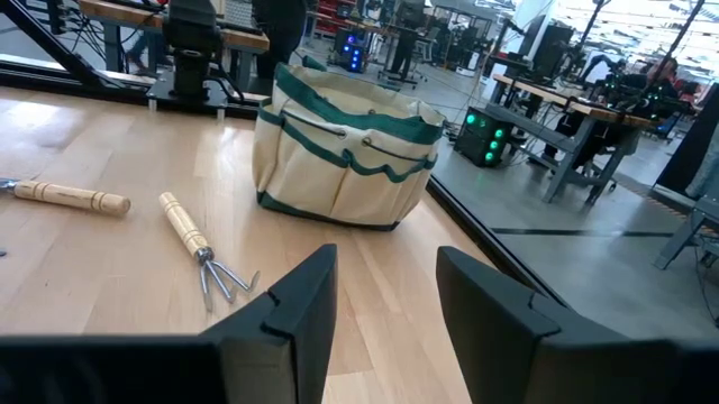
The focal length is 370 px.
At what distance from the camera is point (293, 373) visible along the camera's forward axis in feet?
0.203

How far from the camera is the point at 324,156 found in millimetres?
368

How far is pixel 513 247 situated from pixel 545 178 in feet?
5.623

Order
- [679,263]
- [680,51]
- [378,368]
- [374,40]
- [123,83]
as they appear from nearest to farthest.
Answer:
[378,368]
[123,83]
[679,263]
[680,51]
[374,40]

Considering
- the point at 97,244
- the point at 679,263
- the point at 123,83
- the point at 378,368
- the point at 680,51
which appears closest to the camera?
the point at 378,368

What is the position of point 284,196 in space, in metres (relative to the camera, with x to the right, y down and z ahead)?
(-0.079, -0.006, 0.409)

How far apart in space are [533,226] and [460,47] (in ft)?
8.293

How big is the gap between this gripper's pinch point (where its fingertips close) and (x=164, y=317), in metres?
0.225

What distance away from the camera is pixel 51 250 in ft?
0.958

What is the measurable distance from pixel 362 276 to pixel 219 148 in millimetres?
315

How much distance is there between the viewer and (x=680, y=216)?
139.15 inches

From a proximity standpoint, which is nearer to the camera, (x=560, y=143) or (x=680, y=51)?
(x=560, y=143)

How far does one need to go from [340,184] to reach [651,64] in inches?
147.51

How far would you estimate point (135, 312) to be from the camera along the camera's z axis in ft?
0.857

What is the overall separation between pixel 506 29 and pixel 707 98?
6.381 feet

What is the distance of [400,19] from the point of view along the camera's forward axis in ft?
13.674

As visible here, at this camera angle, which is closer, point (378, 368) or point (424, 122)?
point (378, 368)

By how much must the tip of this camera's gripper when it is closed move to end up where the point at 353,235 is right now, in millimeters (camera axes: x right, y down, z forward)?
(-12, 20, 310)

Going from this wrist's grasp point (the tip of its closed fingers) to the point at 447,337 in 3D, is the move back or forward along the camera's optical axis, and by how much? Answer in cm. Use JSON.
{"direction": "forward", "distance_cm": 20.4}

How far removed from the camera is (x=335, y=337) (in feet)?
0.934

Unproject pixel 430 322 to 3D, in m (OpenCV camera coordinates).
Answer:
(0.068, 0.108, 0.323)

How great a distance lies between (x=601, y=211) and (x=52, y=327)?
3.781 meters

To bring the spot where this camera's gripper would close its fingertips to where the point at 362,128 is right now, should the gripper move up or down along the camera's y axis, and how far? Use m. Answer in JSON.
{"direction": "up", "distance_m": 0.093}

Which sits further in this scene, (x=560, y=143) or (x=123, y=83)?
(x=560, y=143)

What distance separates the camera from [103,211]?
34.8 cm

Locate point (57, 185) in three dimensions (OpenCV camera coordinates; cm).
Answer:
(-28.7, -1.6, 34.7)

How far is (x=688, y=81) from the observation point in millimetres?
3361
